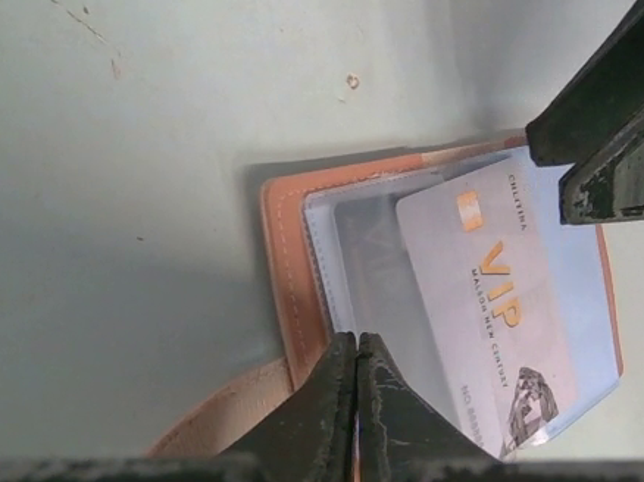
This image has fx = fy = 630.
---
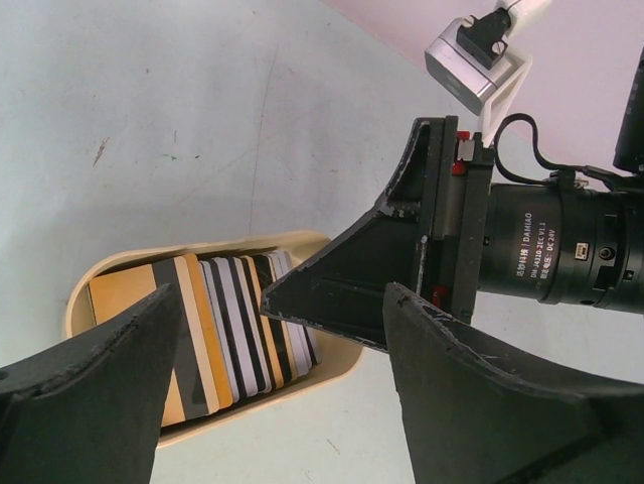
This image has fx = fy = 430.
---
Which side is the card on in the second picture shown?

Left

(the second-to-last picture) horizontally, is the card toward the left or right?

Right

